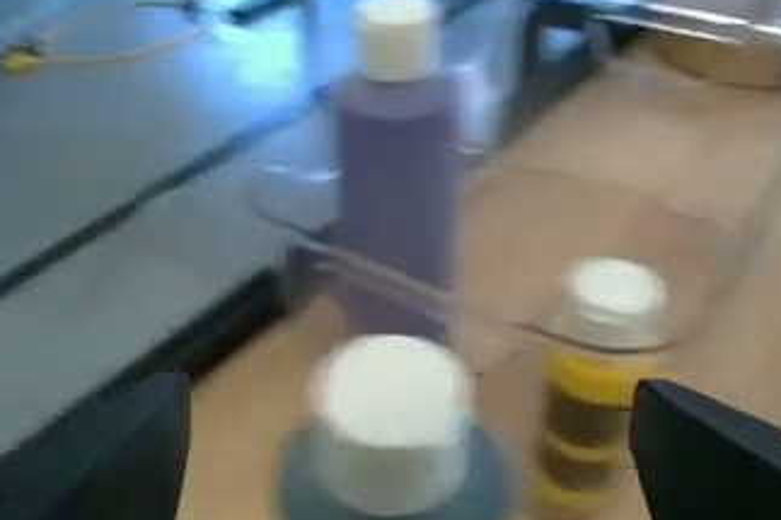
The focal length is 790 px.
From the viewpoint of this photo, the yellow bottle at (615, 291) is 0.246 meters away.
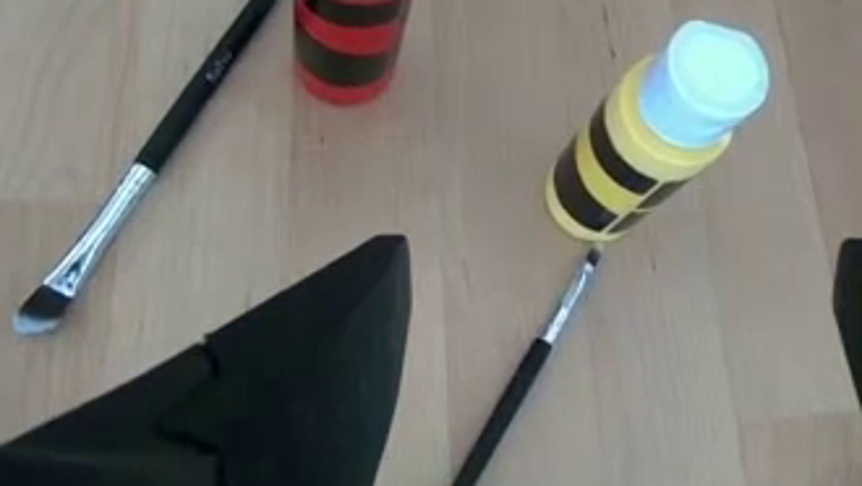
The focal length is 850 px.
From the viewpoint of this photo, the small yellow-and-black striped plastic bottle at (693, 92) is 0.202 meters away.
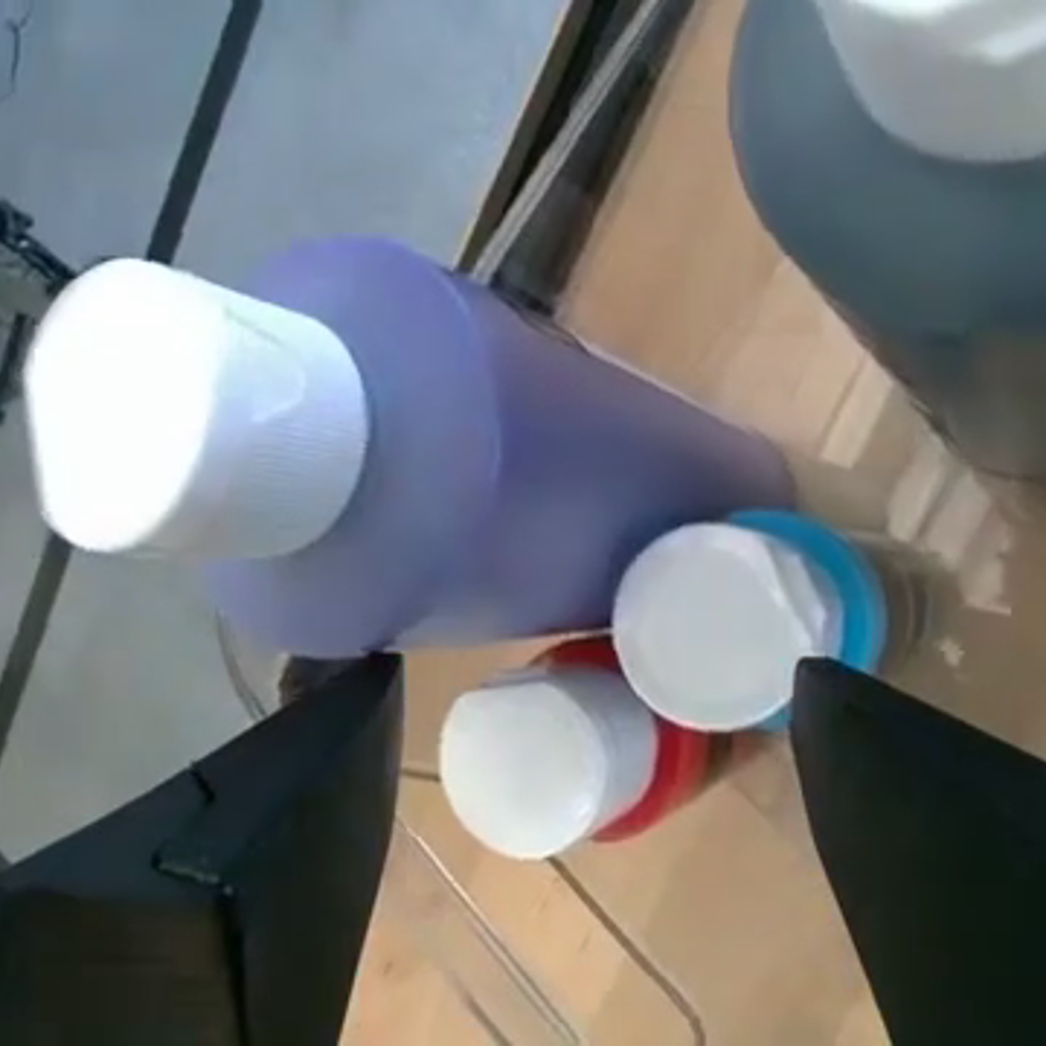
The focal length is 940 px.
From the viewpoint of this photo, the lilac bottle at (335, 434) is 0.092 meters away.
